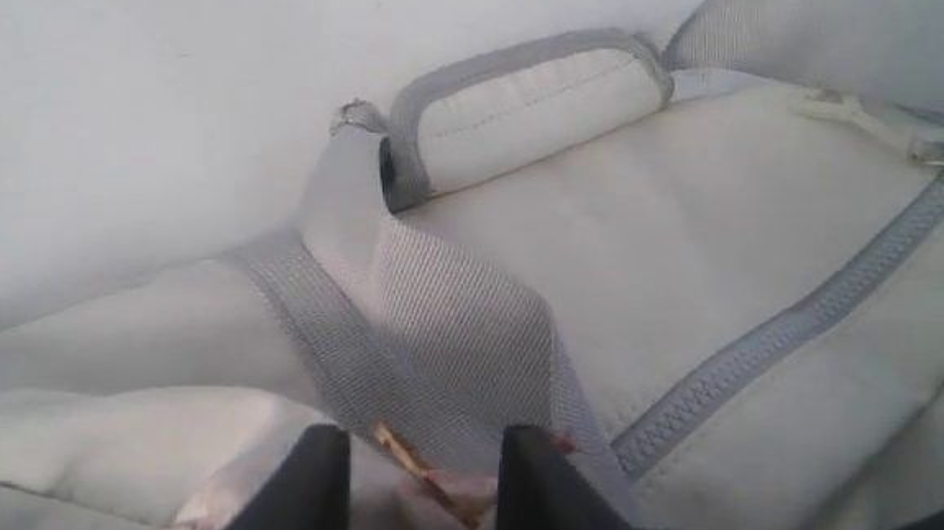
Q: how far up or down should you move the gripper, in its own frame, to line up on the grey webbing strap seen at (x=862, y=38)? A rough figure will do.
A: You'd move 0.05 meters up.
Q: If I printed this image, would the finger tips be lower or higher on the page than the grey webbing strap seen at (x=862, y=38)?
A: The finger tips are lower in the image.
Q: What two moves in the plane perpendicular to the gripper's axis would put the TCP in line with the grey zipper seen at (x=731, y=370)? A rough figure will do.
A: It's 0.08 meters right and 0.03 meters down in the gripper's frame.
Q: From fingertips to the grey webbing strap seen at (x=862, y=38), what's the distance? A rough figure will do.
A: My estimate: 0.23 meters.
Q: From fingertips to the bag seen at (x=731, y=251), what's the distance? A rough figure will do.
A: My estimate: 0.16 meters.
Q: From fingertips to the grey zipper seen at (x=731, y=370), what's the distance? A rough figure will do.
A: My estimate: 0.12 meters.
